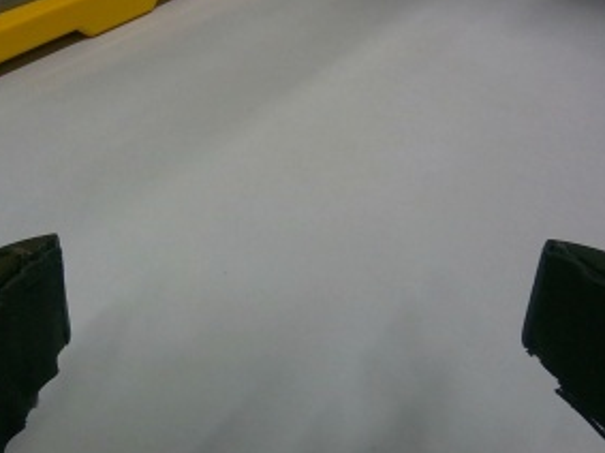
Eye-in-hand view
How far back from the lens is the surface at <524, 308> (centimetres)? Approx. 17.0 centimetres
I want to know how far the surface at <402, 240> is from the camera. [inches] Approx. 7.3 inches
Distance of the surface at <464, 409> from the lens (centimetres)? Approx. 14.3 centimetres
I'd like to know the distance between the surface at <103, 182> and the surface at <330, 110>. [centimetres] Approx. 11.7 centimetres
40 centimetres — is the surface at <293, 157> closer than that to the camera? Yes
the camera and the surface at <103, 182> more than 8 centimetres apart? Yes
